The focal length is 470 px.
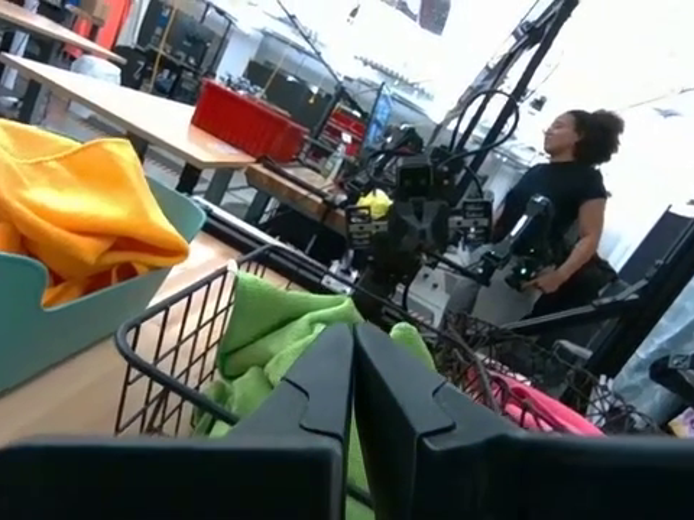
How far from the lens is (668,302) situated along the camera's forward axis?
0.705m

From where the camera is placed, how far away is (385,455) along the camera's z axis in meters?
0.077

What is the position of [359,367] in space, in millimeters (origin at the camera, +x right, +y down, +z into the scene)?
(2, 20, 88)

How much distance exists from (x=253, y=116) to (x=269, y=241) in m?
1.362

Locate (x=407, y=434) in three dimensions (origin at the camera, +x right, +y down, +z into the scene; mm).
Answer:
(8, 24, 66)

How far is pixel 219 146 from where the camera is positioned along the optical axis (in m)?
1.918

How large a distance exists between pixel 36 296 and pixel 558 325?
71.4 centimetres

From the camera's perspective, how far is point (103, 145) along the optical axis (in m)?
0.342

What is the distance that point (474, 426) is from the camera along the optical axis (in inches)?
2.44

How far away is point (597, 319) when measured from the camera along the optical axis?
733 mm

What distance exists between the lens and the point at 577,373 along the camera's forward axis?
715 mm

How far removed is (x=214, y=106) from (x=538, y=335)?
5.828 ft

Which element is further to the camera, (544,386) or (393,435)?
(544,386)

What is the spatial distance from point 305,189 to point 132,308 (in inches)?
63.11

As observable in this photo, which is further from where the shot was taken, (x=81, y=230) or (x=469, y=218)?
(x=469, y=218)

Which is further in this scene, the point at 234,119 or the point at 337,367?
the point at 234,119

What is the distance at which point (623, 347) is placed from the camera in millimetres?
736

